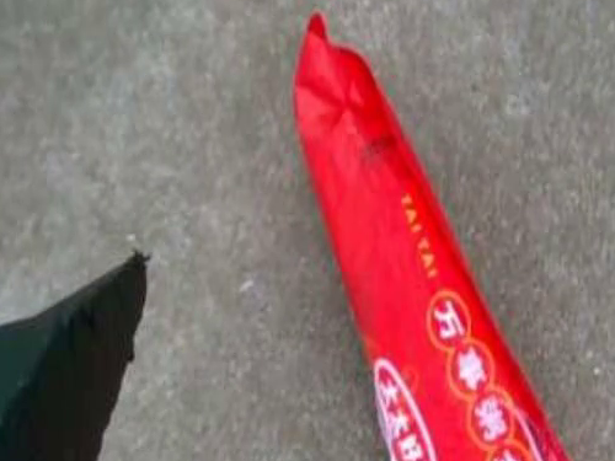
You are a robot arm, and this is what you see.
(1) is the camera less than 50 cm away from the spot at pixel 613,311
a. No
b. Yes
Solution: b. Yes
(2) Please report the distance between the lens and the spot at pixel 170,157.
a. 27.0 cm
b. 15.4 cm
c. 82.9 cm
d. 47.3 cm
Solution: a. 27.0 cm
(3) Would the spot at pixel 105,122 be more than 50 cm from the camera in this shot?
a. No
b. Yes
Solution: a. No
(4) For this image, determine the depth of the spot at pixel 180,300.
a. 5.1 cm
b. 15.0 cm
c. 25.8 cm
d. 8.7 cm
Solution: c. 25.8 cm
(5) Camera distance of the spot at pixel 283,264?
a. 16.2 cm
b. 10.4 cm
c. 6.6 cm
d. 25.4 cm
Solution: d. 25.4 cm
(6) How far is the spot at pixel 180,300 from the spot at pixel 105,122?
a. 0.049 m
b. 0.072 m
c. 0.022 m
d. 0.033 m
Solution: b. 0.072 m
